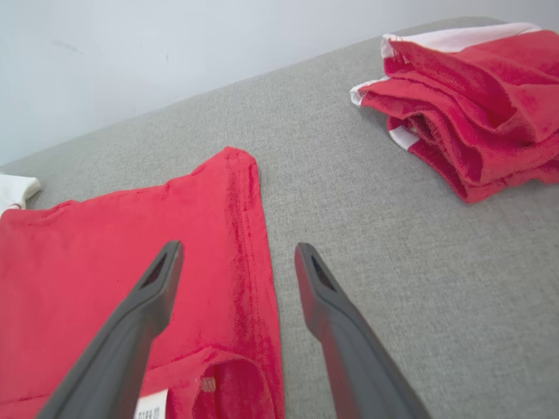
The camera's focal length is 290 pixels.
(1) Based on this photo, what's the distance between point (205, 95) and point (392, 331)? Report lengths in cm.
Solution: ~34.7 centimeters.
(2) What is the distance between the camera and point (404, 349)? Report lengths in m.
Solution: ~0.159 meters.
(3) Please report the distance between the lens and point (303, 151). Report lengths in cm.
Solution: ~25.1 centimeters.
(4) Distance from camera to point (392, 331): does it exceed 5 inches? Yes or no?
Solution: Yes.
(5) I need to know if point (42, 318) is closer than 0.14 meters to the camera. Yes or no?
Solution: No.
